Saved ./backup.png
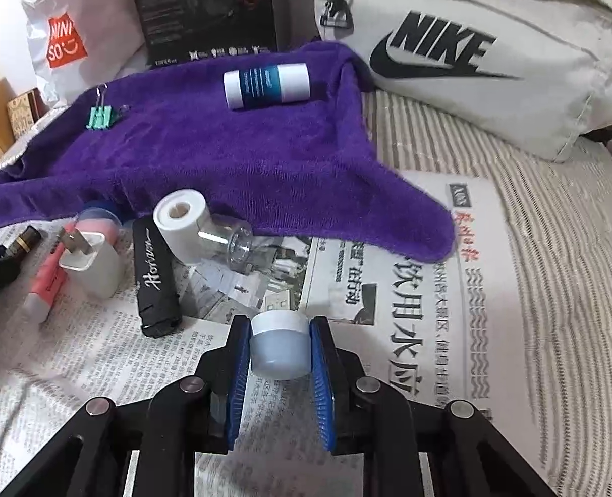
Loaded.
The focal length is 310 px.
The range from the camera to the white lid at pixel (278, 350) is 10 cm.
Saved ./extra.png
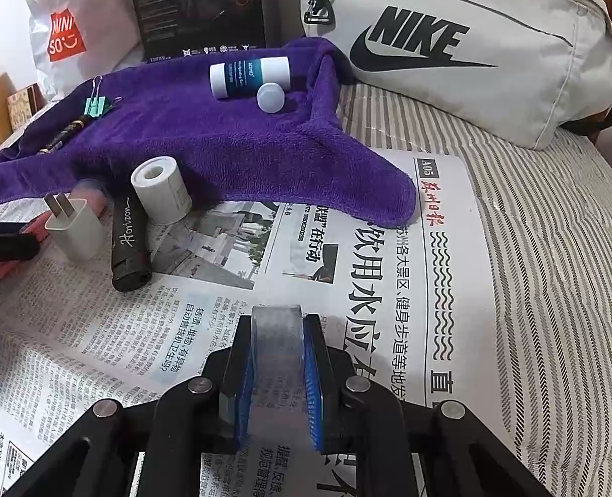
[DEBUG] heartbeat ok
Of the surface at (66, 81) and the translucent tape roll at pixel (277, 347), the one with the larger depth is the surface at (66, 81).
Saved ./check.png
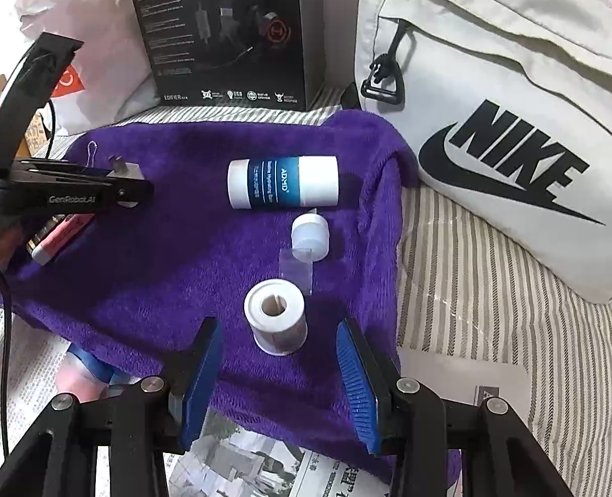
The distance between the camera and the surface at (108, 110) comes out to 33 cm.
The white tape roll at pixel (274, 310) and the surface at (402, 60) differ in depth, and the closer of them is the white tape roll at pixel (274, 310).
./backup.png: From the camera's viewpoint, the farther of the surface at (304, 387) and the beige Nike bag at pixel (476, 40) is the beige Nike bag at pixel (476, 40).
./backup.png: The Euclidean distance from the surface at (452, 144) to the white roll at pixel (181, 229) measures 22 cm.
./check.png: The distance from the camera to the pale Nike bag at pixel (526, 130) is 15 cm.
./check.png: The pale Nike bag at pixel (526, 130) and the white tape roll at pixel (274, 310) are 19 cm apart.
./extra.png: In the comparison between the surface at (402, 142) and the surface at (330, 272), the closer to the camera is the surface at (330, 272).
